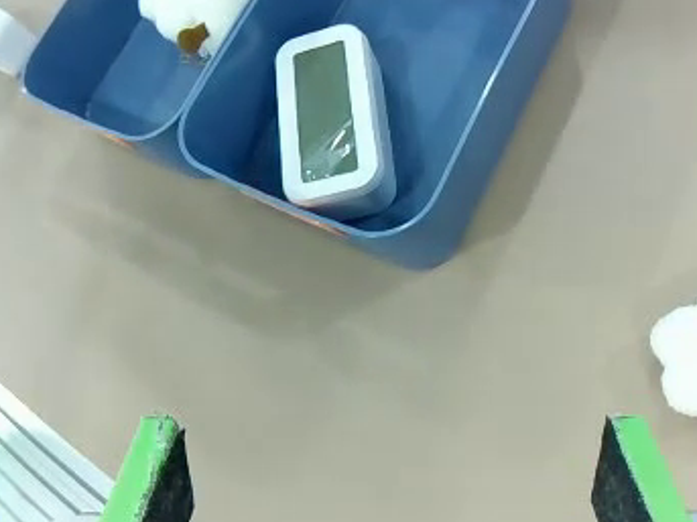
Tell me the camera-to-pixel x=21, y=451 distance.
About 75.7 centimeters from the camera.
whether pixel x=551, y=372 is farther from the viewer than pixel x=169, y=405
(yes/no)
no
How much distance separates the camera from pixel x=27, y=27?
Its depth is about 75.5 centimeters.
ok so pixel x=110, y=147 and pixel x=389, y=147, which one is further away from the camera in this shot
The farther one is pixel x=110, y=147.
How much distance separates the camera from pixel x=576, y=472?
About 43.1 centimeters from the camera.
